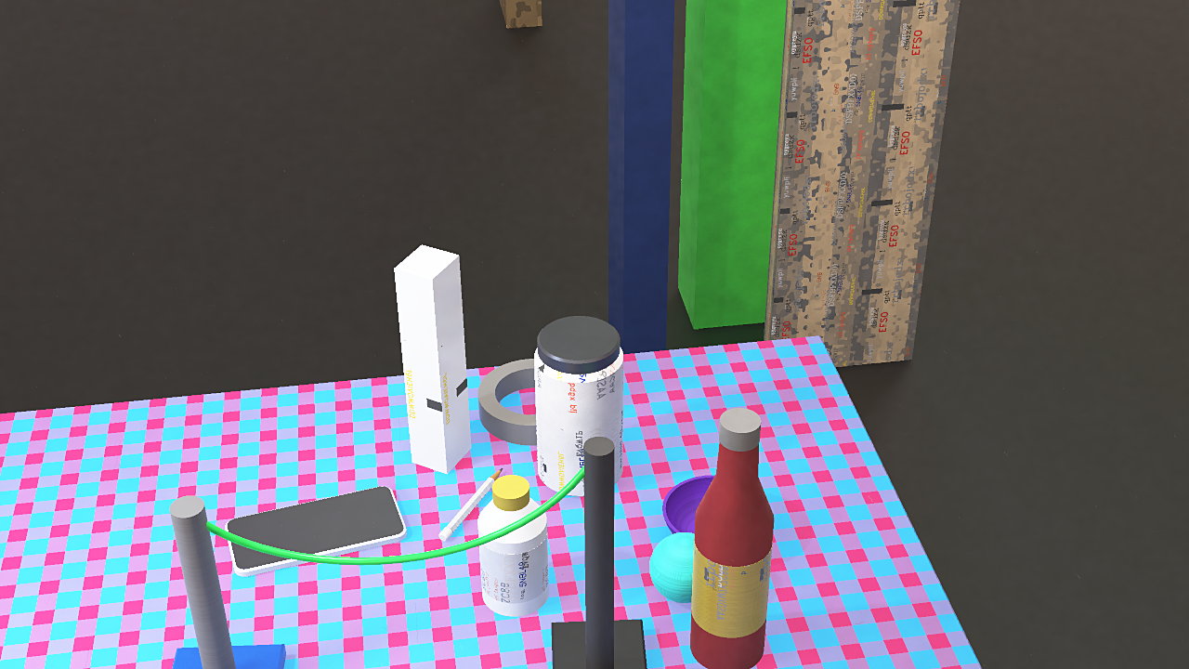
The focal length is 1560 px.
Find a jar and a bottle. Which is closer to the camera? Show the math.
Jar: at (577, 397), depth ≈ 135.1 cm
Bottle: at (732, 552), depth ≈ 117.0 cm
Comparison: 117.0 < 135.1
Closer to the camera: bottle
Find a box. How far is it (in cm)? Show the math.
Pixel: (434, 357)
Edge pixels: (404, 361), (465, 357)
Apparent size = √((465 − 404)² + (361 − 357)²) = 61 px
Actual size ≈ 5.5 cm
Distance = focal length × actual size ÷ apparent size = 1560 × 5.5 ÷ 61 = 140.7 cm
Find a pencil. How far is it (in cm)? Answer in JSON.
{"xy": [468, 507], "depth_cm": 139.8}
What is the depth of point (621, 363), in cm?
136.5
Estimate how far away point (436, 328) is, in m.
1.36
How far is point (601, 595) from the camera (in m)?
1.17
